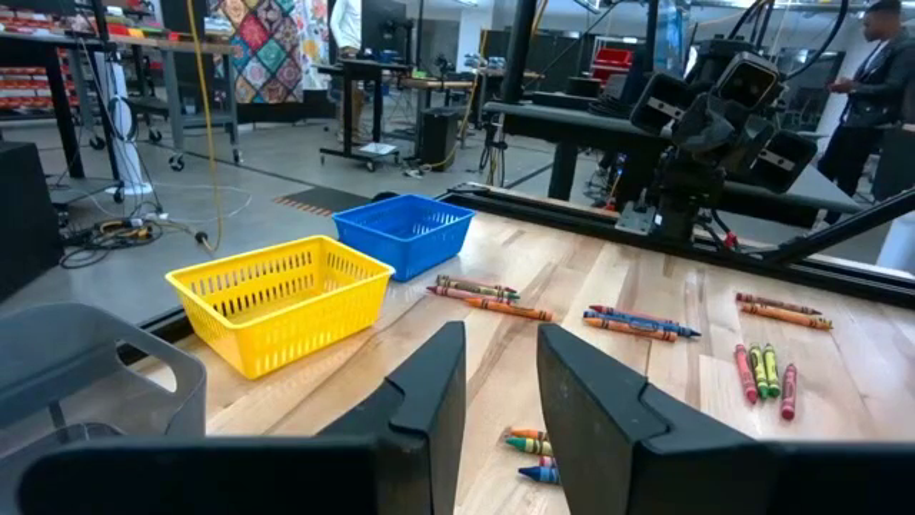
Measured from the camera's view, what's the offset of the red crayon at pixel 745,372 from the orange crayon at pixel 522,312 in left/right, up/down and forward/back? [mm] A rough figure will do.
192 mm right, 47 mm down, 65 mm back.
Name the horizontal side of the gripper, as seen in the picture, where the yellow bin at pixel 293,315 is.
Left.
